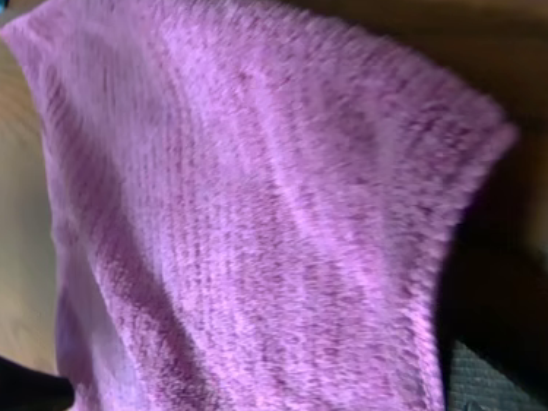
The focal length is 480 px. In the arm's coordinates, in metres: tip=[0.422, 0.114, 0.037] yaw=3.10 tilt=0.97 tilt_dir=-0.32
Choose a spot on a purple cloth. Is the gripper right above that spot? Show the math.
Purple cloth: at (272, 152)
Where the gripper would land: (343, 306)
Gap right in the picture ≈ -0.025 m
Gap up in the picture ≈ 0.036 m
Picture right, in the arm's axes = (cos(yaw), sin(yaw)) = (cos(3.10), sin(3.10)) = (-0.999, 0.042)
Picture up, in the arm's axes = (-sin(yaw), cos(yaw)) = (-0.042, -0.999)
Move = gap right × picture right + gap up × picture up = -0.025 × (-0.999, 0.042) + 0.036 × (-0.042, -0.999) = (0.023, -0.037) m
Goal = tip + move = (0.422, 0.114) + (0.023, -0.037) = (0.445, 0.077) m
Length of the move = √(0.023² + (-0.037)²) = 0.044 m
Lined up (within 0.02 m)? 0.044 ≥ 0.02, so no
